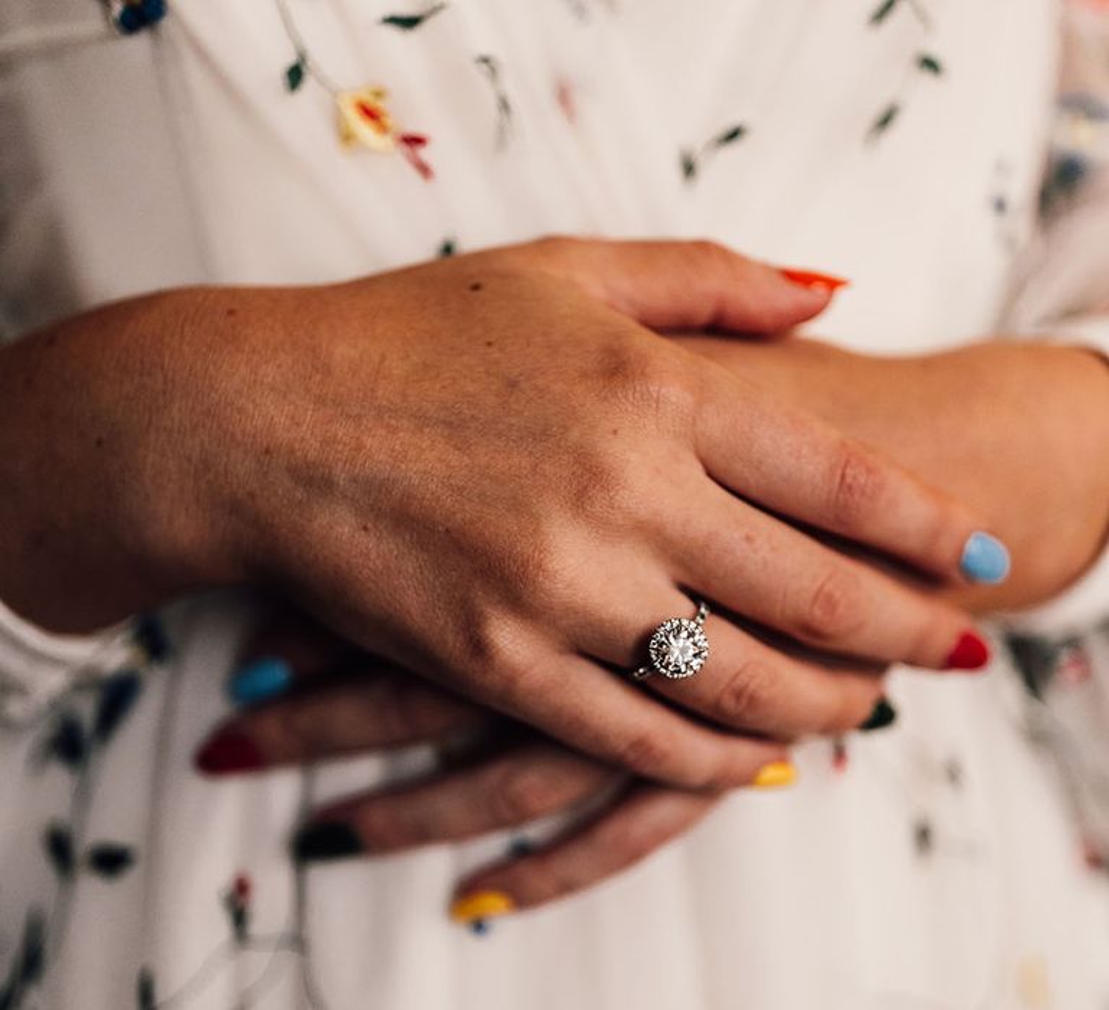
Along the camera's viewing axis, the diamond engagement ring is 26 cm out.
